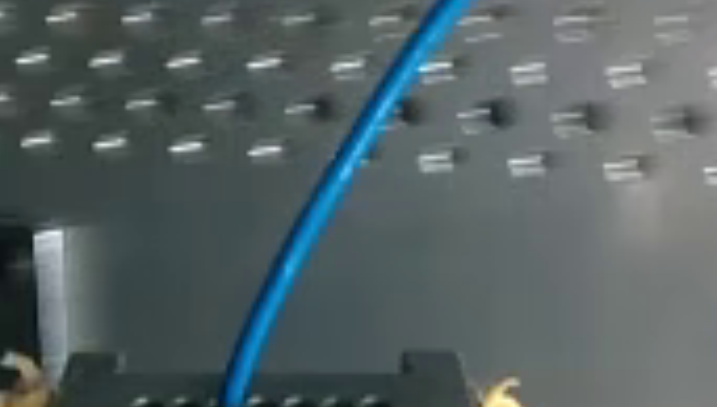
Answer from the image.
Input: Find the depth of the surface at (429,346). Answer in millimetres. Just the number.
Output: 293
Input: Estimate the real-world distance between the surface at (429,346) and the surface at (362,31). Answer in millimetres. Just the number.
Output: 73
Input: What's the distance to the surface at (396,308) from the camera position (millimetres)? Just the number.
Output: 293
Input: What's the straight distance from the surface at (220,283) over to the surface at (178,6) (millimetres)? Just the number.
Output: 66
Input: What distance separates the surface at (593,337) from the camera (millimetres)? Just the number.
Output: 284
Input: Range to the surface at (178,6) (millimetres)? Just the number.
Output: 293
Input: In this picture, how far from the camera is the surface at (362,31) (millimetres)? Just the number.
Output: 285
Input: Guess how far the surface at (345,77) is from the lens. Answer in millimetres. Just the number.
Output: 287
